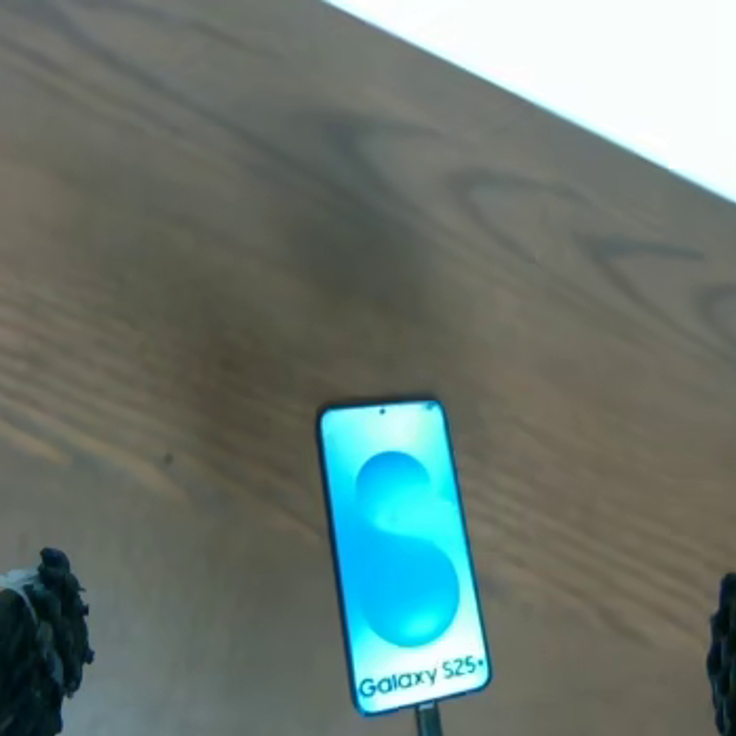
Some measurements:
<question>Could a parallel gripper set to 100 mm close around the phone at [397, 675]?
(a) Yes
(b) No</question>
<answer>(a)</answer>
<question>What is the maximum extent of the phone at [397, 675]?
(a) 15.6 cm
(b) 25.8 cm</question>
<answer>(a)</answer>
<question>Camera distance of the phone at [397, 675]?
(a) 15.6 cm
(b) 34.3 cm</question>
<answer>(b)</answer>
